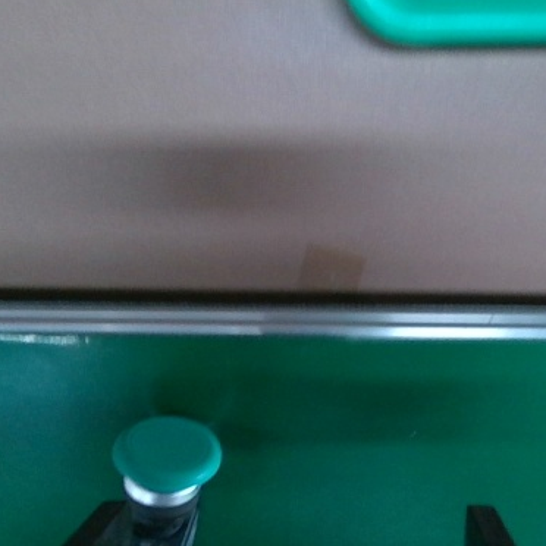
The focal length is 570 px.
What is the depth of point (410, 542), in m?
0.251
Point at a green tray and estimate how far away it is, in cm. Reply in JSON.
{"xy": [414, 2], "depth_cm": 22.2}
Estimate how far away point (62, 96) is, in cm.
24.3
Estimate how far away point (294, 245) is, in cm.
27.0
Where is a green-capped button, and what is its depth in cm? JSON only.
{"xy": [169, 454], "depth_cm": 20.9}
